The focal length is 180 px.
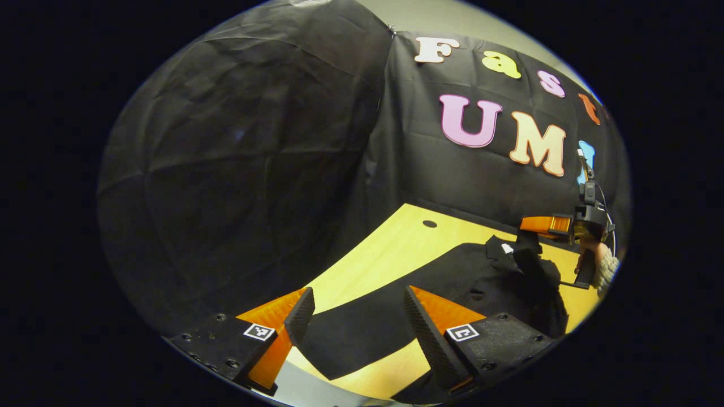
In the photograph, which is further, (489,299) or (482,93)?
(482,93)

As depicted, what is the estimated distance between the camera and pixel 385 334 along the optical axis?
0.19 m

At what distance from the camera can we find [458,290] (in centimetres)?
27.3

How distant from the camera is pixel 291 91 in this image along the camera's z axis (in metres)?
0.39

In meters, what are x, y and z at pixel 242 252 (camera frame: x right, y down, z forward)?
(-0.330, 0.150, 0.402)

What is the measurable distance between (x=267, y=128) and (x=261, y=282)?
1.740 ft

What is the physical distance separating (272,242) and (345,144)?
0.52 metres

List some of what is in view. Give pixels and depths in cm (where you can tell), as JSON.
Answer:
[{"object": "garment", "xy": [481, 277], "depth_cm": 29.7}, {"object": "pale knitted cuff", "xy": [604, 268]}, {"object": "bench", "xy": [385, 260], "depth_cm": 37.9}]

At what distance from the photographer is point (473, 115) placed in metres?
0.65

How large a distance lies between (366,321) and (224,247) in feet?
1.27

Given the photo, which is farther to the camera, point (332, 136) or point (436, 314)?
point (332, 136)

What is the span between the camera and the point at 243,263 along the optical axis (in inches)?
15.95

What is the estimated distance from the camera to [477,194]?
0.75 metres

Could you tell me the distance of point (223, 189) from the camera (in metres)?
0.32

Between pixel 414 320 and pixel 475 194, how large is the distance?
85.6 centimetres

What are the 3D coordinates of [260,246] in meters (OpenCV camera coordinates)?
(-0.301, 0.139, 0.460)

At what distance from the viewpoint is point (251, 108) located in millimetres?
312

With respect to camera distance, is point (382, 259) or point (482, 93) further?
point (482, 93)
